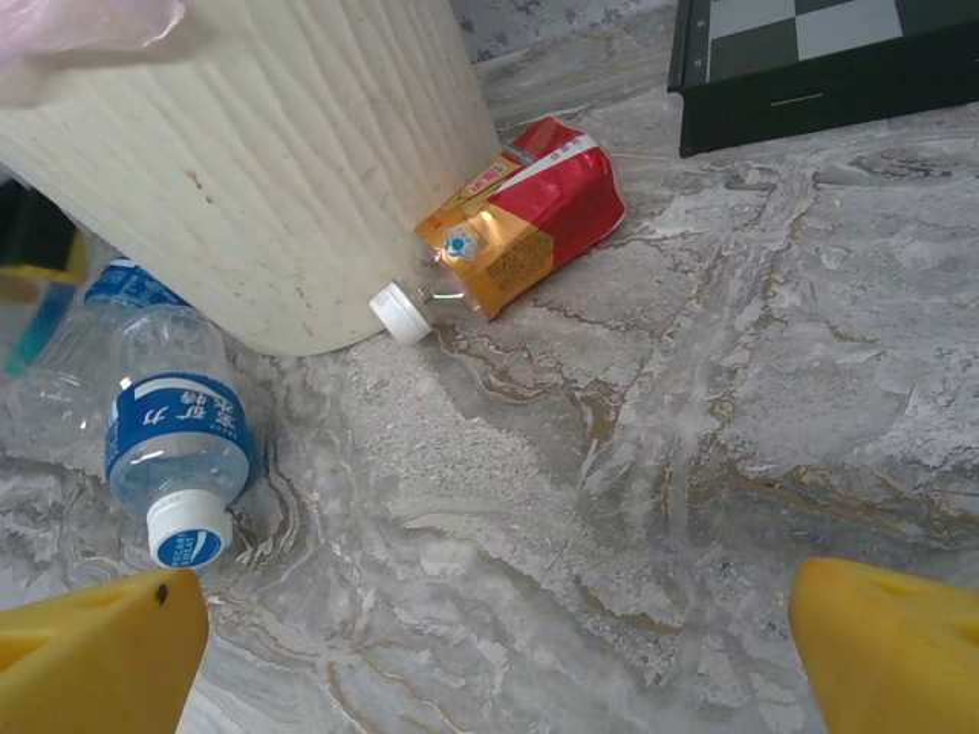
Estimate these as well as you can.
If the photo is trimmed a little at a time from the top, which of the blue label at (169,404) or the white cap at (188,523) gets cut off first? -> the blue label
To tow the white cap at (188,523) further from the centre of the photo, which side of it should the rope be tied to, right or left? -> left
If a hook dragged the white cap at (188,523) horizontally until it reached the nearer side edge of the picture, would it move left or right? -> left
